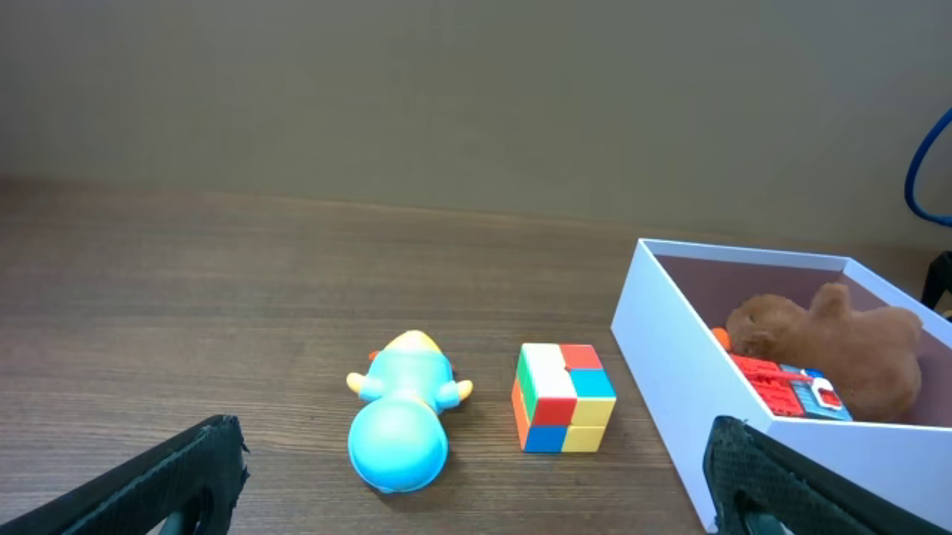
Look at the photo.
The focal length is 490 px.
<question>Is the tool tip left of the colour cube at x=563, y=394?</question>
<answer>Yes.</answer>
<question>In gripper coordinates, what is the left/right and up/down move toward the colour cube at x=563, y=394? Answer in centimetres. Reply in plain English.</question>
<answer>To center the colour cube at x=563, y=394 on the tool axis, the gripper moves 5.0 centimeters to the right and 11.7 centimeters down.</answer>
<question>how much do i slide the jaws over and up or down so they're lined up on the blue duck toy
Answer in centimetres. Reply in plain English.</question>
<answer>Centering the claw on the blue duck toy means moving it 4.0 centimeters to the left and 11.8 centimeters down.</answer>
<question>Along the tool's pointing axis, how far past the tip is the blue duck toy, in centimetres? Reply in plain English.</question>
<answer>For the fingertips to be even with the blue duck toy, the arm must advance 11.1 centimeters.</answer>
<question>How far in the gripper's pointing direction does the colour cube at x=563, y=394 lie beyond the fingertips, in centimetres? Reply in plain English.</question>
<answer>In the gripper's forward direction, the gap from the tips to the colour cube at x=563, y=394 measures 15.0 centimeters.</answer>
